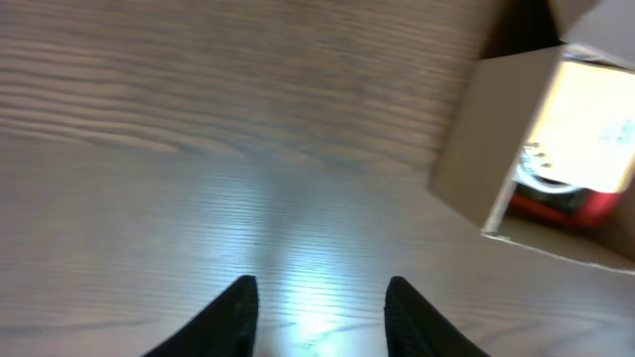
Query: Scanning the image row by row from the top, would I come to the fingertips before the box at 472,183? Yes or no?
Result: no
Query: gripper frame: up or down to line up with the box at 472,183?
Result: down
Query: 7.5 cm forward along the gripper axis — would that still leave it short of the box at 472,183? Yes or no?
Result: yes
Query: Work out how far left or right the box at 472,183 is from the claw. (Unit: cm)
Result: right: 13.5 cm
